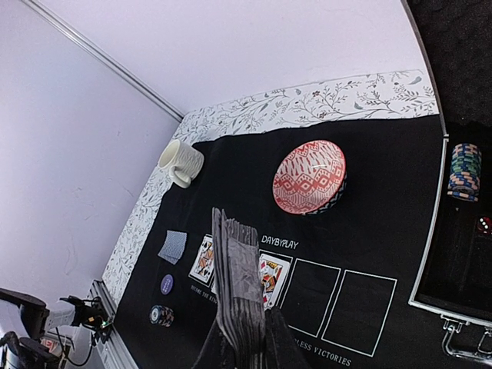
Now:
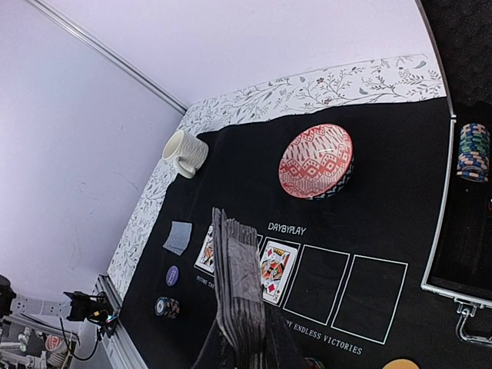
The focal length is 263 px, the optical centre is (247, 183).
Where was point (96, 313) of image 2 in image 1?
[91, 318]
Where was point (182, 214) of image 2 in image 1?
[177, 223]
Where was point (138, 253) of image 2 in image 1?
[133, 260]
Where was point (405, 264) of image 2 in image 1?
[394, 280]
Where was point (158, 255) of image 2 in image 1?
[153, 263]
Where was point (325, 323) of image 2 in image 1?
[316, 335]
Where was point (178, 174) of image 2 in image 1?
[174, 184]
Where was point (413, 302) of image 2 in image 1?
[401, 317]
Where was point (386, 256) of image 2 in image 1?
[376, 272]
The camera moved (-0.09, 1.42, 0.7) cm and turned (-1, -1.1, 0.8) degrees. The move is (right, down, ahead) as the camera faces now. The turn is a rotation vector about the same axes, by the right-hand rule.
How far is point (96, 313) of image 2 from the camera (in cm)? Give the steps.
In image 1: (91, 318)
Lens distortion: too large to triangulate
Estimated depth ~ 60.3 cm
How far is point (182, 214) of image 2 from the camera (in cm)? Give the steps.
In image 1: (177, 223)
Lens distortion: small
Without the rotation = (177, 223) rotated by (1, 1.1, -0.8) degrees = (183, 219)
Shift in y = 219 - 214 = 5 px, too small to triangulate
Estimated depth ~ 61.9 cm
